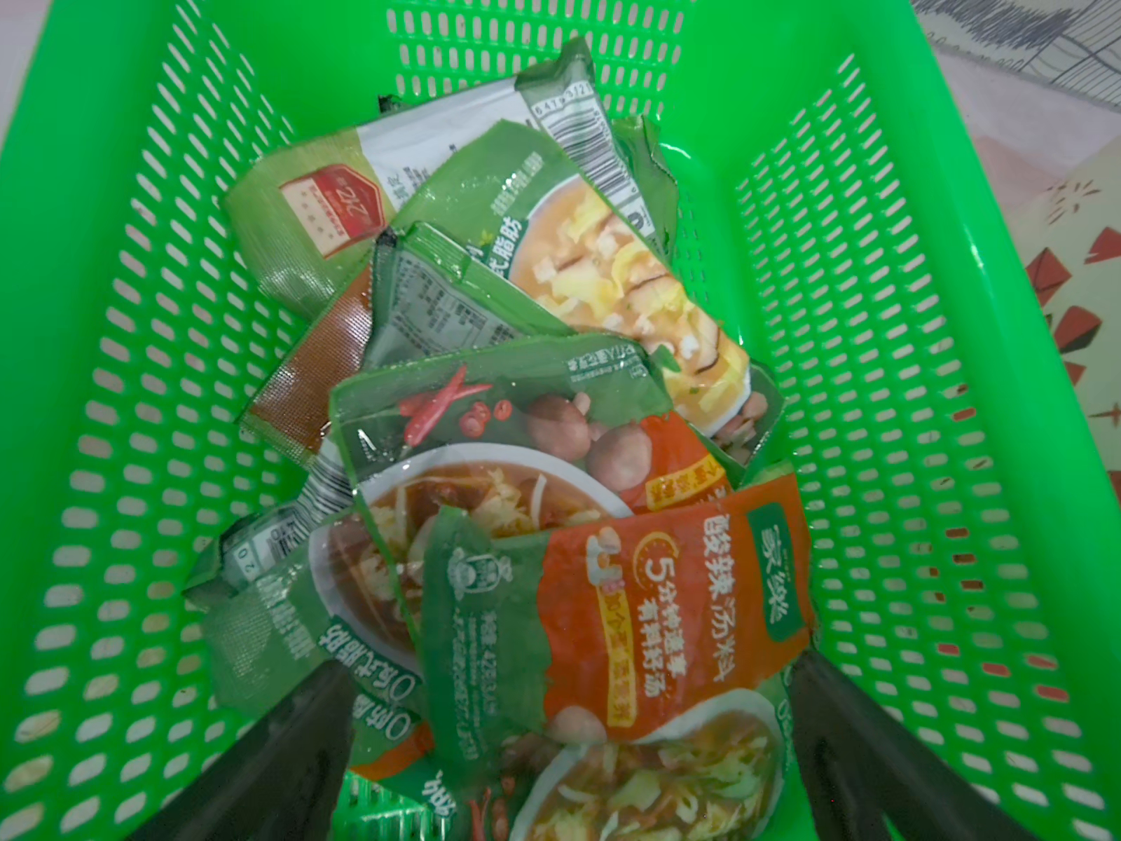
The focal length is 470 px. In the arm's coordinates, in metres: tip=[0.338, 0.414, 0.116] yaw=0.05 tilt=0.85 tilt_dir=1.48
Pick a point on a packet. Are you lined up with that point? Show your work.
Packet: pixel (509, 197)
Going straight down, the gripper lands at: (554, 667)
Offset right in the image ≈ -0.019 m
Offset up in the image ≈ 0.126 m
Image right, in the arm's axes = (cos(yaw), sin(yaw)) = (cos(0.05), sin(0.05)) = (0.999, 0.050)
Image up, in the arm's axes = (-sin(yaw), cos(yaw)) = (-0.050, 0.999)
Move = offset right × image right + offset up × image up = -0.019 × (0.999, 0.050) + 0.126 × (-0.050, 0.999) = (-0.025, 0.125) m
New position = tip + move = (0.338, 0.414) + (-0.025, 0.125) = (0.313, 0.539) m
Length of the move = √((-0.025)² + 0.125²) = 0.127 m
Lined up (within 0.02 m)? 0.127 ≥ 0.02, so no
